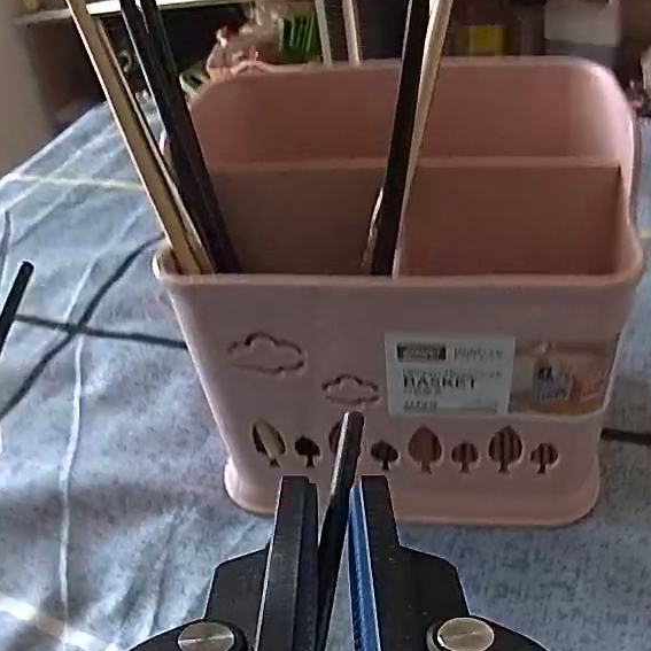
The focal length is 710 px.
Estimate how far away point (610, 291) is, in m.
0.181
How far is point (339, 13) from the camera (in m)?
1.144
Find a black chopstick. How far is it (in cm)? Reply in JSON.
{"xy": [384, 238], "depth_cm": 19.5}
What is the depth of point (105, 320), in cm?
37.0
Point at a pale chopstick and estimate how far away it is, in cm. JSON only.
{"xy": [129, 113], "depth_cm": 20.3}
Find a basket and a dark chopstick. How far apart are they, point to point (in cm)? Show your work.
Basket: pixel (479, 356), depth ≈ 20.4 cm
Dark chopstick: pixel (160, 67), depth ≈ 20.7 cm
Difference across the image ≈ 13.2 cm
Depth difference = 20.7 - 20.4 = 0.3 cm
Total distance = sqrt(difference across the image^2 + depth difference^2) = sqrt(13.2^2 + 0.3^2) = 13.2 cm
